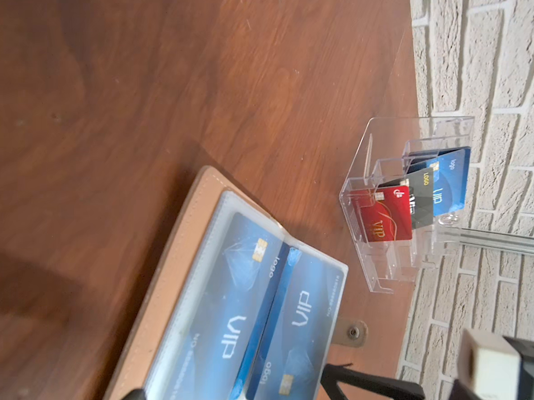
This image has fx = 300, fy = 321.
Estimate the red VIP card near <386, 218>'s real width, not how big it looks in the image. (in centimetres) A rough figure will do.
The red VIP card near <386, 218>: about 5cm.

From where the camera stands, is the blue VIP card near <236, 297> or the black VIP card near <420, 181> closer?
The blue VIP card.

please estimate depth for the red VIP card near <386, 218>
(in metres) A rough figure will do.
About 0.32m.

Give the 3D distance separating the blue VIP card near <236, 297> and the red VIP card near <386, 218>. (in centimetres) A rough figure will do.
Estimated: 21cm.

